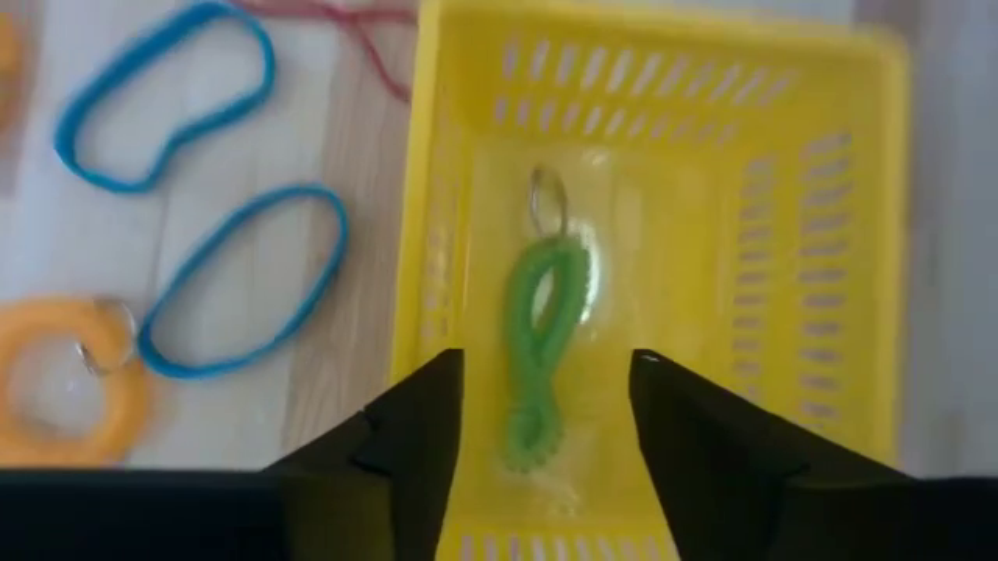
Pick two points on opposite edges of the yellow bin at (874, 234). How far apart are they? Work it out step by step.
Actual size ≈ 11.6 cm
Opposite edges: (400, 276), (902, 296)
Size in pixels = sqrt((902 - 400)^2 + (296 - 276)^2) = 502 px
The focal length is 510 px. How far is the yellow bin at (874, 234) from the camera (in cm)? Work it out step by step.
Distance from the camera = focal length * actual size / size in pixels = 510 * 11.6 / 502 = 11.8 cm
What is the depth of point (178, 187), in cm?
15.7
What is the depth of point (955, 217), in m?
0.182
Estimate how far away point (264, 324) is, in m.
0.159
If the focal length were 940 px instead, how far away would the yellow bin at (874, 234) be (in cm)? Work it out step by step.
Distance from the camera = focal length * actual size / size in pixels = 940 * 11.6 / 502 = 21.7 cm
